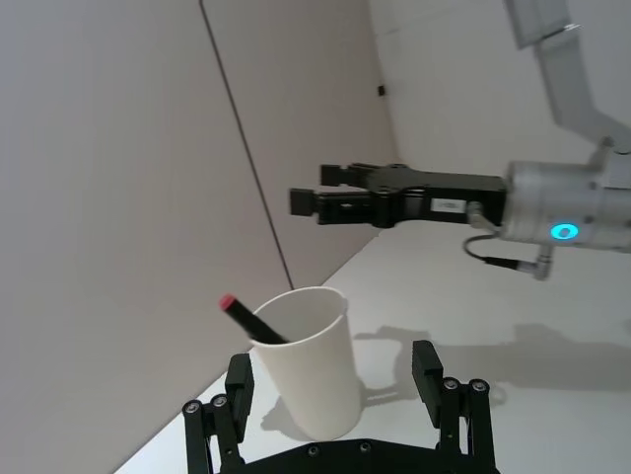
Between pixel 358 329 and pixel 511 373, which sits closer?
pixel 511 373

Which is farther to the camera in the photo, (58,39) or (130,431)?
(130,431)

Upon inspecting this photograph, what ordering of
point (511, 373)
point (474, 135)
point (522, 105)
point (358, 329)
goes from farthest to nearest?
point (474, 135) → point (522, 105) → point (358, 329) → point (511, 373)

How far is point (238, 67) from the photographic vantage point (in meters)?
0.479

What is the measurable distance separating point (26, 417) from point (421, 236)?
0.577 meters

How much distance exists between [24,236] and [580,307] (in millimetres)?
527

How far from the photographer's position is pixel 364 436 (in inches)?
12.82

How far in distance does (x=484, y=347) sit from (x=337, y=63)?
1.582 feet

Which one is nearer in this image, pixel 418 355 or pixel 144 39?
pixel 418 355

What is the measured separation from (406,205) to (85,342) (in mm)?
299

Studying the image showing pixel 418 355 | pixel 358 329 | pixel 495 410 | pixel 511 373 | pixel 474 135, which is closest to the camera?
pixel 418 355

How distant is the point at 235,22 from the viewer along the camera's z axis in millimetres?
474

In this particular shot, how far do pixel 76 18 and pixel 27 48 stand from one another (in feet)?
0.177

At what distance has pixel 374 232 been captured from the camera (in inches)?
28.81

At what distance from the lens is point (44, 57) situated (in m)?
0.318

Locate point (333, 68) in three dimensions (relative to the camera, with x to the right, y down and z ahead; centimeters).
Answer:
(2.7, -26.4, 62.9)

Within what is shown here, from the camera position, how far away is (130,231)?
0.373 m

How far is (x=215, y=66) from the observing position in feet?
1.488

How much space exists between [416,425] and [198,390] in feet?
0.795

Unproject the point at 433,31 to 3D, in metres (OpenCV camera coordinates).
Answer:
(0.198, -0.341, 0.657)

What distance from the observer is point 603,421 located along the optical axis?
0.285 metres

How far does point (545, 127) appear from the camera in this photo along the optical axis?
61.6 centimetres

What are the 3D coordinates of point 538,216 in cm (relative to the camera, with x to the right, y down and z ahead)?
(14.4, -1.0, 25.1)
